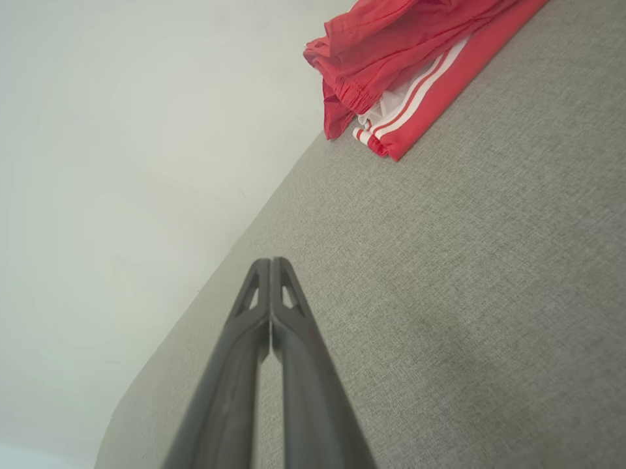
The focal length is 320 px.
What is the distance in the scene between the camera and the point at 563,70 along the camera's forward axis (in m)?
0.216

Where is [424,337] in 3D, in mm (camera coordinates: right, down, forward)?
(61, 57, 180)

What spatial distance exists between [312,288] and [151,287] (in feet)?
1.736

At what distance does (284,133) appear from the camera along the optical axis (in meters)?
0.607

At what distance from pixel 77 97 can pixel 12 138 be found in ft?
0.452

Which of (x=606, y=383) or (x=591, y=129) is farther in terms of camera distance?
(x=591, y=129)

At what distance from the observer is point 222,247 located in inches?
26.36

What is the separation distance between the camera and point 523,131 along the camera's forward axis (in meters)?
0.212

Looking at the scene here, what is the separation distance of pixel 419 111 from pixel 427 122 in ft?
0.035

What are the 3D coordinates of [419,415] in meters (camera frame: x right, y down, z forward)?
(0.053, 0.090, 0.158)

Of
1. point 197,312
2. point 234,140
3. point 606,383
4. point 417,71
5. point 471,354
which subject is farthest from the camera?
point 234,140

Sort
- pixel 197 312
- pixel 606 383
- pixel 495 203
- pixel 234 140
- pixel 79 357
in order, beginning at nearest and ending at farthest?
pixel 606 383
pixel 495 203
pixel 197 312
pixel 234 140
pixel 79 357

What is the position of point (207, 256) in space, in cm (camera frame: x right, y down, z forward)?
(-22.7, 4.8, 67.0)

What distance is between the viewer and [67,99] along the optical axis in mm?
505

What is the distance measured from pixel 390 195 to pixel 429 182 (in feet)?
0.121

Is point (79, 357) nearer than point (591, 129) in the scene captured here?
No

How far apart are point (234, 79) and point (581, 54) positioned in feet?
1.577

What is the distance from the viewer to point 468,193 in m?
0.215

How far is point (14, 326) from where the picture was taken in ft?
2.091

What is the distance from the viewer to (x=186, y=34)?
1.692ft

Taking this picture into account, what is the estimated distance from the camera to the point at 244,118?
583 millimetres

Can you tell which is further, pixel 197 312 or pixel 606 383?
pixel 197 312

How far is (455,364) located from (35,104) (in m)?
0.683
